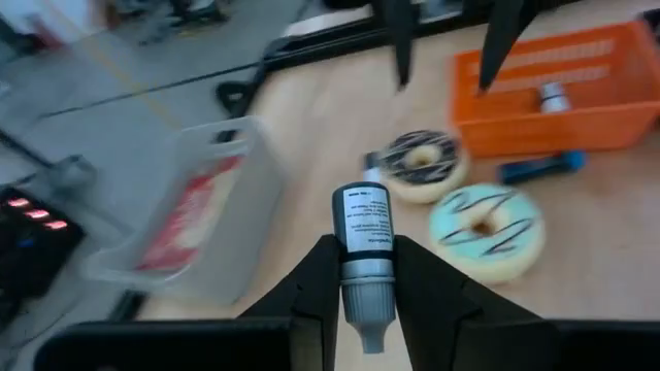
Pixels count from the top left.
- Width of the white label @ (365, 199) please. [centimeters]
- approximately 1.4 centimeters
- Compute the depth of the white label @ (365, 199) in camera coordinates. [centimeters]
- approximately 10.6 centimeters
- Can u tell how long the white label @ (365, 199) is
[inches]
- approximately 0.8 inches
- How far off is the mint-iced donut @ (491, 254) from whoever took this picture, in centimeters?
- approximately 23.8 centimeters
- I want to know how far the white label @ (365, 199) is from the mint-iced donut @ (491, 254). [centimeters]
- approximately 17.3 centimeters
